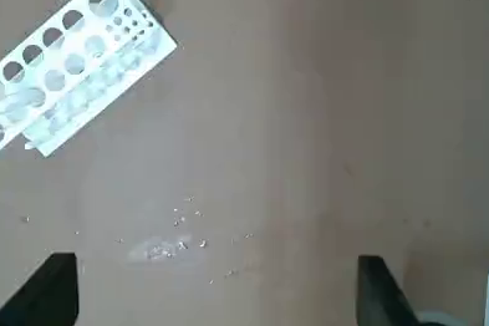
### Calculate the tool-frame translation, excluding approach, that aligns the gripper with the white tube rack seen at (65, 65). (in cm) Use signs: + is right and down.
-19, -5

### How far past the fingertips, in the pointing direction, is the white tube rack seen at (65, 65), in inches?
14

